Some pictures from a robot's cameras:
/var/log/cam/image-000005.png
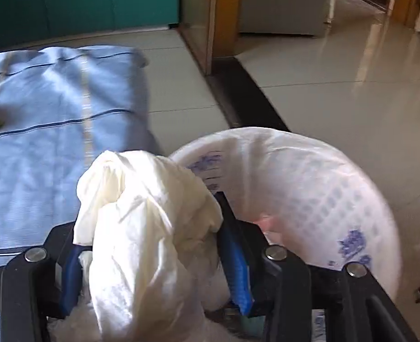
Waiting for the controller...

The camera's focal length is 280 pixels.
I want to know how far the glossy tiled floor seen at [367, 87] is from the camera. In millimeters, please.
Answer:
1478 mm
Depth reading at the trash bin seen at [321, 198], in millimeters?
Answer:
365 mm
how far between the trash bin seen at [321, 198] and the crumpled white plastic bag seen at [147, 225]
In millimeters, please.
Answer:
332 mm
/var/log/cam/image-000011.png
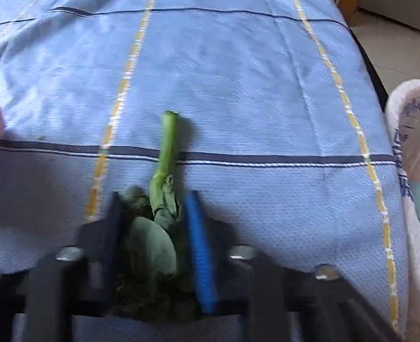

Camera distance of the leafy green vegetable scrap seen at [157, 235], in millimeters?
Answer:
105 mm
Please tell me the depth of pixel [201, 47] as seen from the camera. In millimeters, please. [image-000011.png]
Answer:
199 mm
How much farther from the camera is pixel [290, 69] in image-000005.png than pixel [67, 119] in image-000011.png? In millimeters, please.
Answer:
1327 mm
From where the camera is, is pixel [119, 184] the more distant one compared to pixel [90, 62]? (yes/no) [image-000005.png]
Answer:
No
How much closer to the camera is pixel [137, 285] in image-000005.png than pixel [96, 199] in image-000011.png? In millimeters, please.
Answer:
56 mm
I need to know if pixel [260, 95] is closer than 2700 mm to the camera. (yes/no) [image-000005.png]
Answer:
Yes
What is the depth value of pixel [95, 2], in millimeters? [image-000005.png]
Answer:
1368 mm
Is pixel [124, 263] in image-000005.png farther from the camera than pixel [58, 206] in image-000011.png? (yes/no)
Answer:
No
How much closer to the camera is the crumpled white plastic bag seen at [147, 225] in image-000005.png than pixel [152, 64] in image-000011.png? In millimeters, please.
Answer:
103 mm
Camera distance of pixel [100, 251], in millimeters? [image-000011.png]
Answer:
78 mm
